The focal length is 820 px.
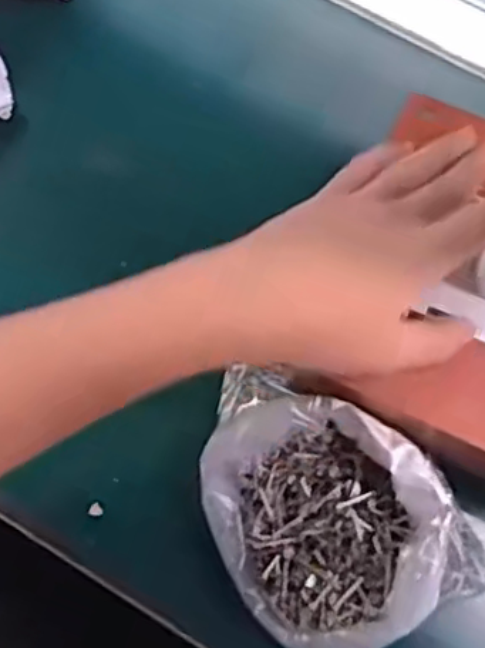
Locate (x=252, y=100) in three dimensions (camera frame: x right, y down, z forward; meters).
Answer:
(0.006, -0.127, 0.460)

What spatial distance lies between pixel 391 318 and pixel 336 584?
128 mm

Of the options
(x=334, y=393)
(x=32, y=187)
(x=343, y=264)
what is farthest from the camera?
(x=32, y=187)

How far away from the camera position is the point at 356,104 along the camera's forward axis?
461 mm

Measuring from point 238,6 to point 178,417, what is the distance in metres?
0.244

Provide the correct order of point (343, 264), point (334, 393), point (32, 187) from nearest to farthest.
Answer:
point (343, 264), point (334, 393), point (32, 187)

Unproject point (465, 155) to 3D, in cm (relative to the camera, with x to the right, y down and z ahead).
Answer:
(10.0, -7.6, 37.3)

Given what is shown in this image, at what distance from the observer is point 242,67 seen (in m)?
0.464

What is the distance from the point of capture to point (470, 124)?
1.265 feet

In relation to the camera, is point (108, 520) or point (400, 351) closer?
point (400, 351)

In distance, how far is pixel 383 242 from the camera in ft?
1.075

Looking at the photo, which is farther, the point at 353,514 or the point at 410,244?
the point at 353,514

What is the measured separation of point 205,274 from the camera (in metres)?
0.322

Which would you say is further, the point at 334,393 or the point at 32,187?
the point at 32,187

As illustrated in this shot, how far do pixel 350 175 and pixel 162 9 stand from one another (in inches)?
7.37

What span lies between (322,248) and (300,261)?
10mm

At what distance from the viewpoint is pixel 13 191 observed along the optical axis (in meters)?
0.432

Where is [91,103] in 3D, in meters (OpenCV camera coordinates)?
(-0.085, -0.124, 0.448)

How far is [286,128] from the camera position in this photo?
458 mm

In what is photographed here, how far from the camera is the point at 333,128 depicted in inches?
18.06

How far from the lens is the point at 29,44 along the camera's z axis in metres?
0.449

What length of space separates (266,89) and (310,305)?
0.186 metres

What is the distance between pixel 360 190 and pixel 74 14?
0.708ft
